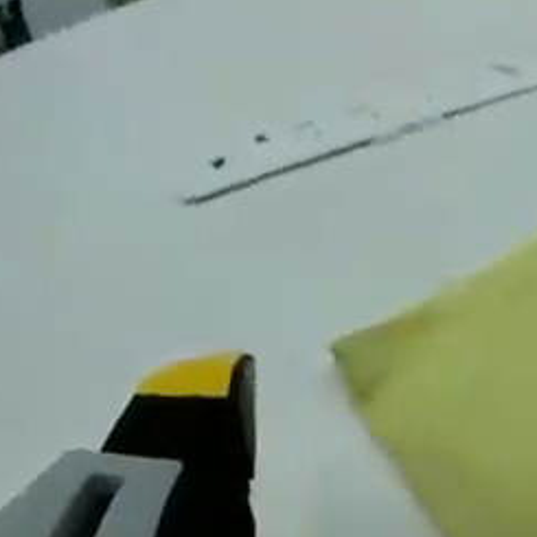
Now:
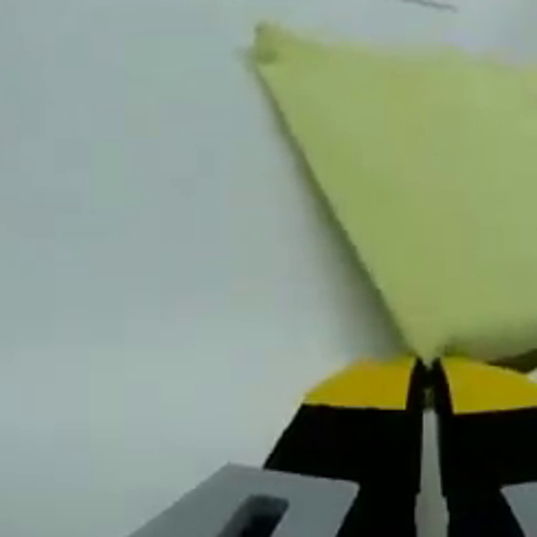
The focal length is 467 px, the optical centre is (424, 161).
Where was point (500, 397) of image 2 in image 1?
on the gripper
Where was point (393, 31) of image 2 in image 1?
[510, 196]
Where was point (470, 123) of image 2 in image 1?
out of view
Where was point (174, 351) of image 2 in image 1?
out of view
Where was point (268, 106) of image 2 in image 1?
[412, 503]
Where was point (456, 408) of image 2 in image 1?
on the gripper
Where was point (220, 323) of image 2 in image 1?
out of view
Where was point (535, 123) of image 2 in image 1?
out of view
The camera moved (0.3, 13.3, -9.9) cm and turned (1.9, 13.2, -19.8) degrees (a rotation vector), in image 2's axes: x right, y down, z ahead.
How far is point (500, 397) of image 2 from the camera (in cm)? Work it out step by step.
In image 1: it moves with the camera, so can't triangulate
Estimated depth ≈ 8.9 cm
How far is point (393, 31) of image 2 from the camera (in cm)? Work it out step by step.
In image 1: (510, 196)
Lens distortion: small
With the camera's turn undone = (510, 196) rotated by (-1.9, -13.2, 19.8) degrees = (384, 219)
Shift in y = 219 - 31 = 188 px
Pixels from centre = 219 - 161 = 58 px
Depth = (focal length · move down - pixels from centre · move ahead) / shift = (467 · 13.3 - 58 · (-9.9)) / 188 = (6211.1 - (-574.2)) / 188 = 6785.3 / 188 = 36.1 cm
